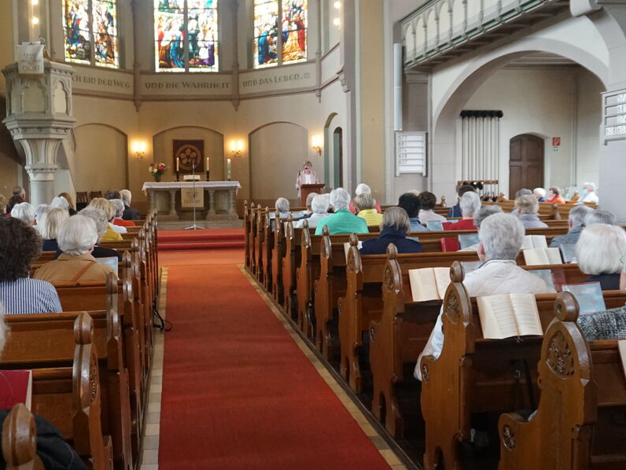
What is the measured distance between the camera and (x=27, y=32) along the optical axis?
12007 millimetres

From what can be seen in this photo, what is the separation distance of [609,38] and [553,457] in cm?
634

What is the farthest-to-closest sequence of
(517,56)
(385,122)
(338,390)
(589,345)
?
1. (385,122)
2. (517,56)
3. (338,390)
4. (589,345)

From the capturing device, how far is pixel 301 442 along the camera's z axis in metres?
3.26

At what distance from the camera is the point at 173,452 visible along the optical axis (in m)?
3.14

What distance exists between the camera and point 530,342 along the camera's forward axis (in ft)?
8.67

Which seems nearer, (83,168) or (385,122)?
(385,122)

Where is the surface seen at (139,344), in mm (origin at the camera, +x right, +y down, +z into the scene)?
(-1048, 660, 3799)

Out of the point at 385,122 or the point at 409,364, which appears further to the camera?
the point at 385,122

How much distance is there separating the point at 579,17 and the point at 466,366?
21.3ft

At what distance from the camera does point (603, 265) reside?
2983 millimetres

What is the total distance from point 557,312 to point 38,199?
34.8 ft

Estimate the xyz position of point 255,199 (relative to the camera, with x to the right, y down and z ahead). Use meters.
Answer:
(-1.60, -0.98, 17.71)

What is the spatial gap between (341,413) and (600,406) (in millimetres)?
1892

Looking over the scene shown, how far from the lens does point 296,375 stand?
4313 mm

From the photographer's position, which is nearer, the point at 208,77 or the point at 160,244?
the point at 160,244

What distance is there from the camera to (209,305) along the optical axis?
6616 mm

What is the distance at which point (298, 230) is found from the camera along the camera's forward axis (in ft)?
18.8

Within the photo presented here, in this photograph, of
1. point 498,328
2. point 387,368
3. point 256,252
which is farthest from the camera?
point 256,252

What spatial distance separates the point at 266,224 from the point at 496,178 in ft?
28.2

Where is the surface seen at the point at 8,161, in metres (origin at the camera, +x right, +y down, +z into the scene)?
(-5.65, -1.36, 11.40)

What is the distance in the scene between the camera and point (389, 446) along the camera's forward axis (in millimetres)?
3231

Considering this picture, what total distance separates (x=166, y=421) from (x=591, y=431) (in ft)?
7.84
